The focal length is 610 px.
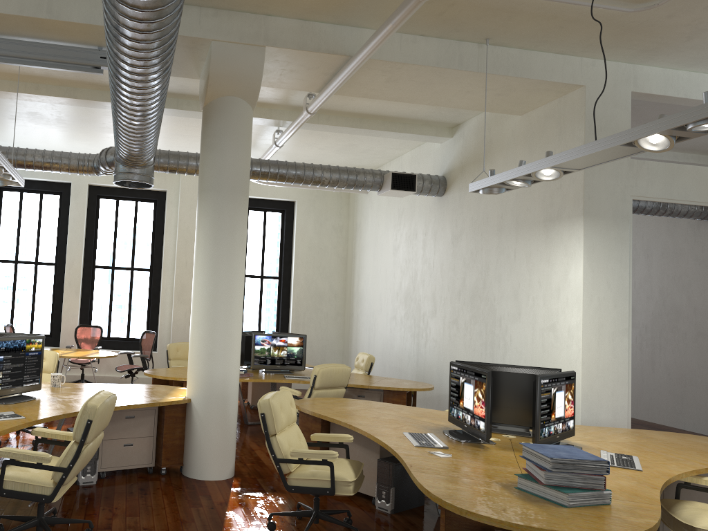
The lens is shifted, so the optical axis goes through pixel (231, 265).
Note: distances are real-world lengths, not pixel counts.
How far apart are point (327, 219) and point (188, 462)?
8128mm

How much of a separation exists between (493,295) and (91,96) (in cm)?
583

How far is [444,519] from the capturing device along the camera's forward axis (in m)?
3.15

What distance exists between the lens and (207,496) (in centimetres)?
532

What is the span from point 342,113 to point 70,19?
433 cm

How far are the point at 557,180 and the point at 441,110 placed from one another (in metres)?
2.10

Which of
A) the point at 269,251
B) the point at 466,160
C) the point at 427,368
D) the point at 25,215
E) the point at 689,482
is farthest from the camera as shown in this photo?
the point at 269,251

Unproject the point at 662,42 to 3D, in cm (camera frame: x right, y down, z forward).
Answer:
(420, -217, 598)

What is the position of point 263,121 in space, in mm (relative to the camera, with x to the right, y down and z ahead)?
(458, -2046, 8704)

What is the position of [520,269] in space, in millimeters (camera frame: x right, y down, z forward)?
(3418, 45, 7258)

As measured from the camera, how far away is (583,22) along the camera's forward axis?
566 centimetres

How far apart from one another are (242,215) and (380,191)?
3662 mm

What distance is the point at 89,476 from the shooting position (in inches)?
215

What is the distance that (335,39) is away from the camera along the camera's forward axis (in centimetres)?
595

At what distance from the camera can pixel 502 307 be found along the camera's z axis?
24.8ft

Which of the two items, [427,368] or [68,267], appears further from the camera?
[68,267]

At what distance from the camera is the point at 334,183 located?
8869 mm

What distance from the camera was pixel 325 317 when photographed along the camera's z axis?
42.5 ft

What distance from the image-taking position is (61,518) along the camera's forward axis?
4166 millimetres

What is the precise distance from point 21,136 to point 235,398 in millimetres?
7104

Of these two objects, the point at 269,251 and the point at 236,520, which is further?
the point at 269,251

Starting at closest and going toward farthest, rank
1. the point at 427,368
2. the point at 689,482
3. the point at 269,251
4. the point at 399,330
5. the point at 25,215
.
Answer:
the point at 689,482 < the point at 427,368 < the point at 399,330 < the point at 25,215 < the point at 269,251

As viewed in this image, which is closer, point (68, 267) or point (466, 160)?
point (466, 160)
